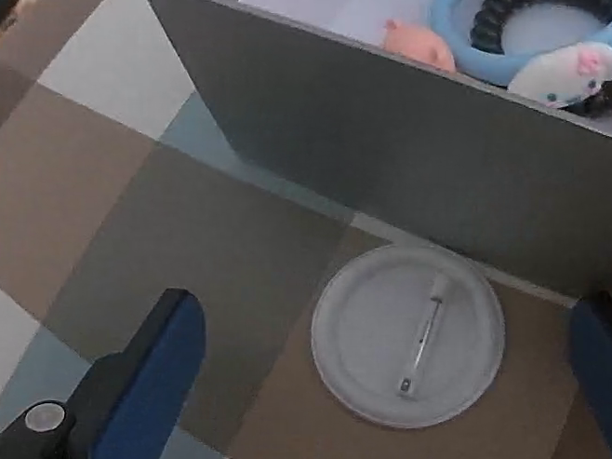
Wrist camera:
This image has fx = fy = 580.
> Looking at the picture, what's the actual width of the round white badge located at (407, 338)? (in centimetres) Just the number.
4.2
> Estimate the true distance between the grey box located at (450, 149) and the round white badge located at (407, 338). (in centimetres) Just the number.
4.9
